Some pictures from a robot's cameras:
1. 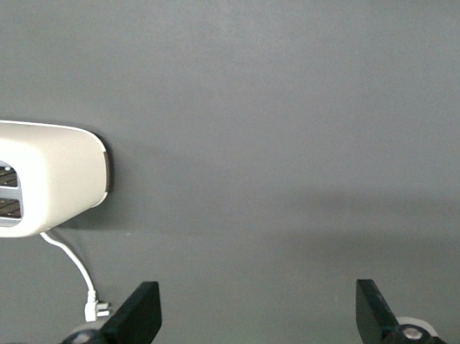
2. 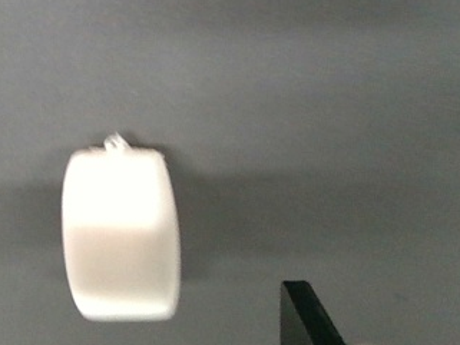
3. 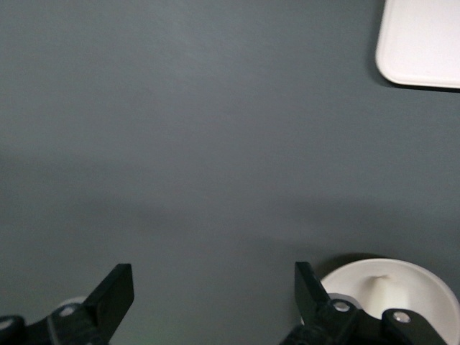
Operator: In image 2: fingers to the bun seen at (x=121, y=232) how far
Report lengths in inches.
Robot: 1.3 in
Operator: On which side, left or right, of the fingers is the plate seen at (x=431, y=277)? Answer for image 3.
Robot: Right
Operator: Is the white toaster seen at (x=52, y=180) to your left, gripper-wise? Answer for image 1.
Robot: Yep
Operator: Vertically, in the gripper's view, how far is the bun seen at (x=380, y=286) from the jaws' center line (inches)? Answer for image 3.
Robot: Down by 4.4 in
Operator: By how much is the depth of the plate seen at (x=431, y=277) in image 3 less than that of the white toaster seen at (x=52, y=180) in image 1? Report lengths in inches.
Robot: 2.5 in
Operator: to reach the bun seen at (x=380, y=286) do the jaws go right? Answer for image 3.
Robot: Yep
